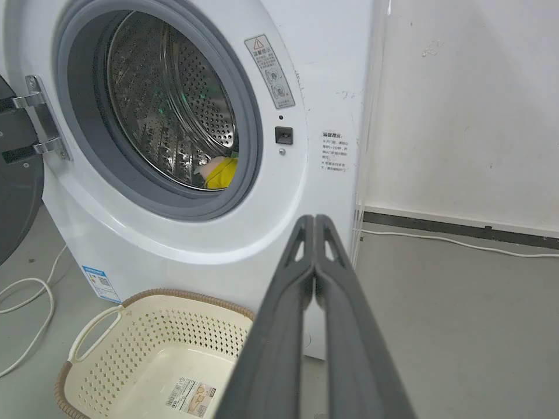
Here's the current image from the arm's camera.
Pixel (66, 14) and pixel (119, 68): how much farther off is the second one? 13.5 centimeters
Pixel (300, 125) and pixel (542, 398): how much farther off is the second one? 13.9 centimeters
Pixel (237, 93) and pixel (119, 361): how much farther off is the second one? 22.2 centimeters
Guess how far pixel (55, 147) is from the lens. 50.9 centimeters
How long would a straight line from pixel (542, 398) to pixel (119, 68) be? 100.0 centimeters
